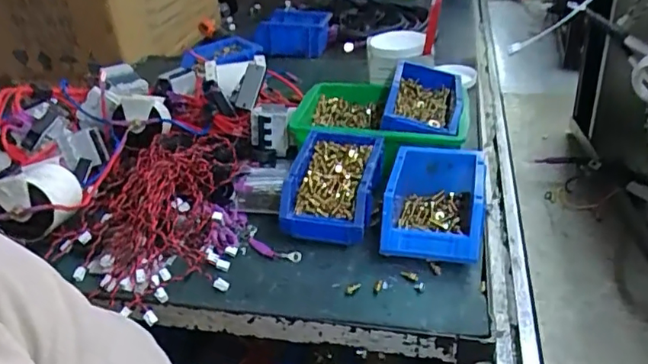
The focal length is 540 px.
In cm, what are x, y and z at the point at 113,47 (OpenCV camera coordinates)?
(-46.8, -29.8, 121.2)

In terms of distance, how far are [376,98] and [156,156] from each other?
34.7 cm

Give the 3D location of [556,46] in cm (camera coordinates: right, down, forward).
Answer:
(54.0, -31.2, 124.6)

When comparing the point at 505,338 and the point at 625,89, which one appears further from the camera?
the point at 625,89

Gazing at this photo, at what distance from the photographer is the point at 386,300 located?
0.572 metres

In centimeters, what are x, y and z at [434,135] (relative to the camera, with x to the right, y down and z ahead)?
(15.0, -6.3, 72.7)

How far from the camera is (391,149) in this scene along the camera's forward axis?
75.1 centimetres

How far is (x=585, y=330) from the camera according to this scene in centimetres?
54.9

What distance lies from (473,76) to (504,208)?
16.87 inches

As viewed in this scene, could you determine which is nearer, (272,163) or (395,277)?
(395,277)

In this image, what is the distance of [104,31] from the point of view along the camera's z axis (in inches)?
47.48

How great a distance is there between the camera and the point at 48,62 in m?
1.297

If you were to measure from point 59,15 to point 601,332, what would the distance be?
1.231 m

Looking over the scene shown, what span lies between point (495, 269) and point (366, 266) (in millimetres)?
155

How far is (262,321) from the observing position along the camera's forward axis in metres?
0.563

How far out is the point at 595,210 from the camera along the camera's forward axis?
706mm

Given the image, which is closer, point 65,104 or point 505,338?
point 505,338

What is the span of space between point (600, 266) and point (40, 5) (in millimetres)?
1247

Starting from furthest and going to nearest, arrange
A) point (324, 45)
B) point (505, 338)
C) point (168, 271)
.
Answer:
point (324, 45) → point (168, 271) → point (505, 338)

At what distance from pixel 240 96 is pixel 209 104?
5.3cm

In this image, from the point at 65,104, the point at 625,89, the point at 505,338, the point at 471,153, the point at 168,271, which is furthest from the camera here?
the point at 65,104

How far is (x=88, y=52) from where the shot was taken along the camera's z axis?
1239mm

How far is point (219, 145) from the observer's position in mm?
791
